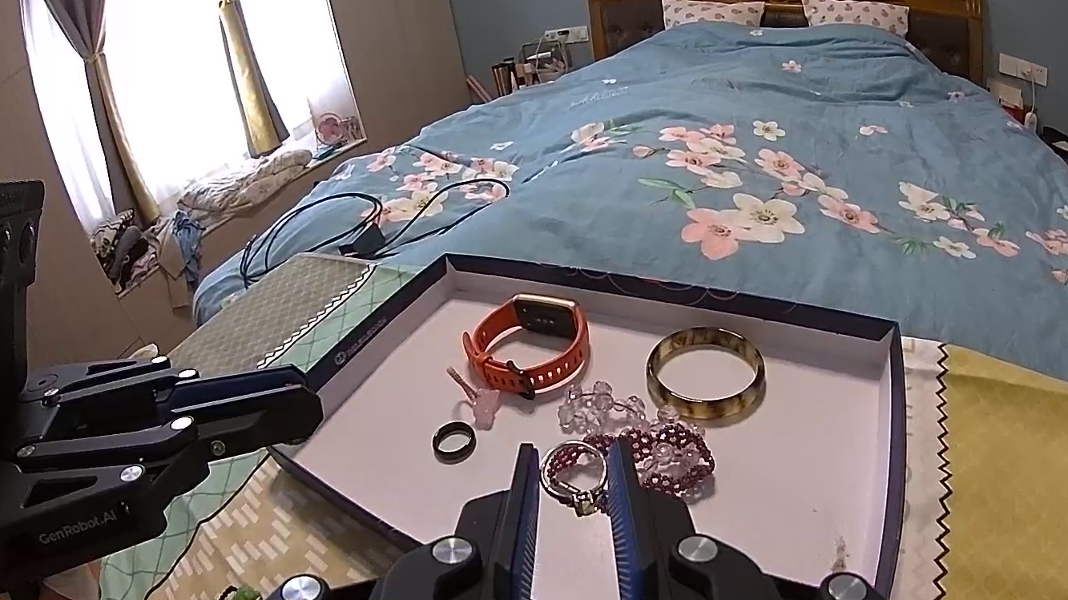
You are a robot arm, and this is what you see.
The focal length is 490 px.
[request] If you cut the picture in two and binned the half with the part of the tray at pixel (809, 475), which half, right or left, did you bin?
[reply] Right
[request] Suppose you stand behind the camera facing the same way. Which shoulder, left or right, is the tray at pixel (809, 475) farther from?
[reply] Left
